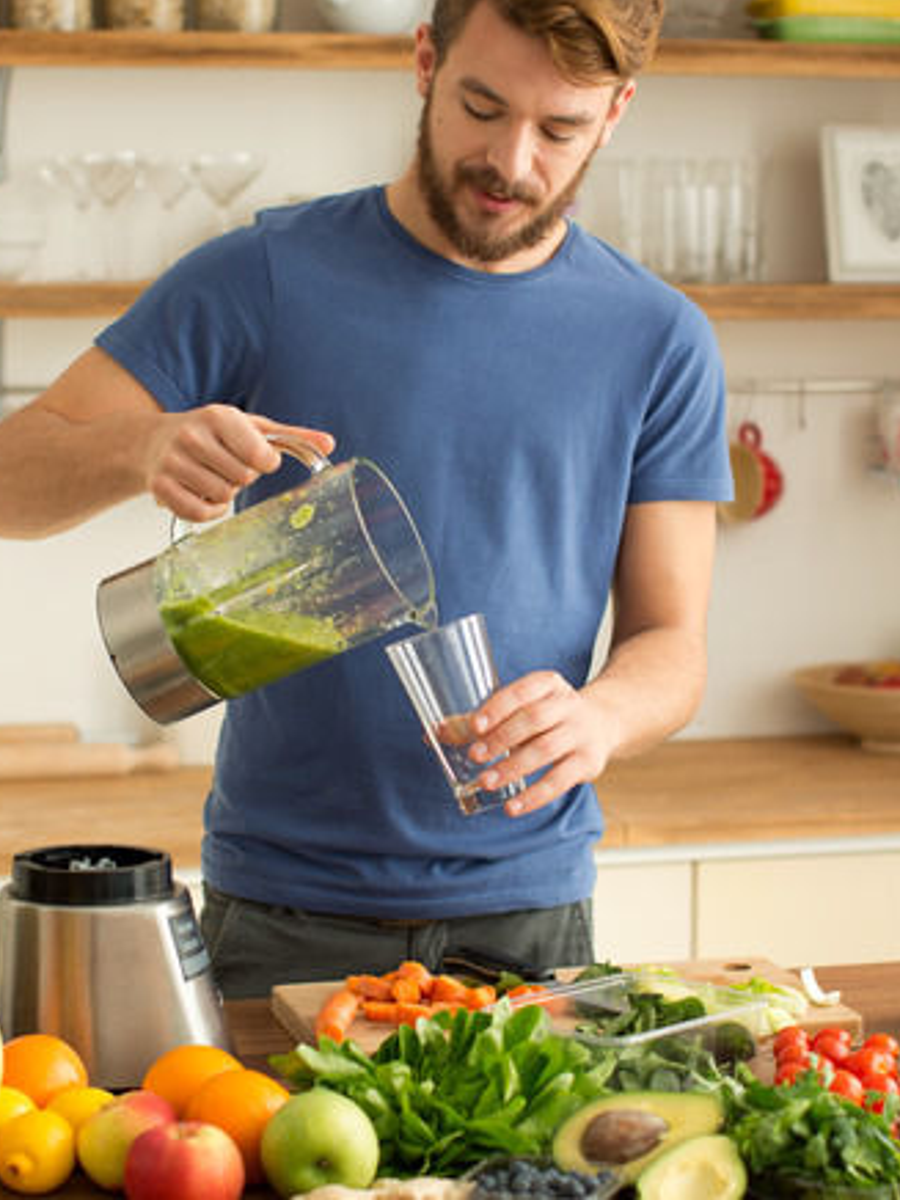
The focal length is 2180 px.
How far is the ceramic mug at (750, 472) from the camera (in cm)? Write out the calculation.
Edges: (753, 422), (743, 524)
Physical span: about 18.3 cm
Span in the image = sqrt((753 - 743)^2 + (524 - 422)^2) = 102 px
Depth = focal length * physical span / span in the image = 2180 * 18.3 / 102 = 391.1 cm
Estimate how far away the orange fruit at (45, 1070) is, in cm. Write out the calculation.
Edges: (2, 1078), (89, 1078)
Physical span: about 6.3 cm
Span in the image = 89 - 2 = 87 px
Depth = focal length * physical span / span in the image = 2180 * 6.3 / 87 = 157.9 cm
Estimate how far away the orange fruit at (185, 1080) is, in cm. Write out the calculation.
Edges: (141, 1089), (241, 1065)
Physical span: about 7.5 cm
Span in the image = sqrt((241 - 141)^2 + (1089 - 1065)^2) = 103 px
Depth = focal length * physical span / span in the image = 2180 * 7.5 / 103 = 158.7 cm
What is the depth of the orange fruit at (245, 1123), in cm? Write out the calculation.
Edges: (187, 1100), (264, 1178)
Physical span: about 7.6 cm
Span in the image = sqrt((264 - 187)^2 + (1178 - 1100)^2) = 110 px
Depth = focal length * physical span / span in the image = 2180 * 7.6 / 110 = 150.6 cm
